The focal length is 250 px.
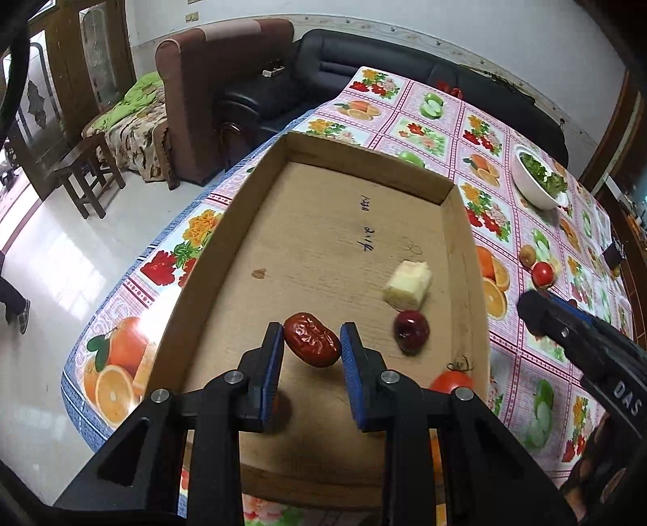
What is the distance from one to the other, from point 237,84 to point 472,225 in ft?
4.427

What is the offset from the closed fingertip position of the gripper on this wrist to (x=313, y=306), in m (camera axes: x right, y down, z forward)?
(0.002, -0.005, 0.050)

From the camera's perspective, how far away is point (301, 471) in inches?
4.63

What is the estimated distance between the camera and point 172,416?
2.41 inches

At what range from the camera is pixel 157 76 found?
1401 mm

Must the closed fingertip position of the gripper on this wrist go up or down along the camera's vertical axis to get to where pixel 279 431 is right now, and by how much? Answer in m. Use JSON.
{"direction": "down", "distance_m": 0.070}

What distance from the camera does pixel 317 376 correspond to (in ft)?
0.503

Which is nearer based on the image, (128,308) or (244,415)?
(244,415)

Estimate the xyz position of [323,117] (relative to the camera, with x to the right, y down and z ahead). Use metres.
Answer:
(0.020, -0.239, 0.352)

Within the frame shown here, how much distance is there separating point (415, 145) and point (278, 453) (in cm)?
41.7

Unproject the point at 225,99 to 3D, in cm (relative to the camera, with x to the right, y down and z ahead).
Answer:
(-43.7, -84.3, 100.9)

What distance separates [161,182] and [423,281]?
173.7cm

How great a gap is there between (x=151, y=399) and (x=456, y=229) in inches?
10.74

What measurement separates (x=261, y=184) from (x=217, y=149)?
4.285 feet

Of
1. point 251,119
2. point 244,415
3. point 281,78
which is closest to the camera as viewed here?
point 244,415

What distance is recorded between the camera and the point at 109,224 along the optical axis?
1192mm

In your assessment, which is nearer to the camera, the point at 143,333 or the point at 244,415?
the point at 244,415

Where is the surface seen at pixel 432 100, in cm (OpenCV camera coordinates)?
(25.1, -33.9, 38.7)

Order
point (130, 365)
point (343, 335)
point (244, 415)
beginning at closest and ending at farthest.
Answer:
point (244, 415), point (343, 335), point (130, 365)

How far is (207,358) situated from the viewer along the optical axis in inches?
5.97

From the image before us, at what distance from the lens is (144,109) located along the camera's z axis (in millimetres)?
1271

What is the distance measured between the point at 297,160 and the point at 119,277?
1240mm

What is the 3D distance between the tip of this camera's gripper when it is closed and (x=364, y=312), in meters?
0.065

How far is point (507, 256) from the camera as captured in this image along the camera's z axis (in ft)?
0.783

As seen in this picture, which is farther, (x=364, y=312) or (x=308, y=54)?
(x=308, y=54)

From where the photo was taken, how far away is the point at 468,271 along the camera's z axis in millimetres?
189

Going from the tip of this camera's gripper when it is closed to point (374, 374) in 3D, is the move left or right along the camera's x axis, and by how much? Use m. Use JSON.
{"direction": "right", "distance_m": 0.023}
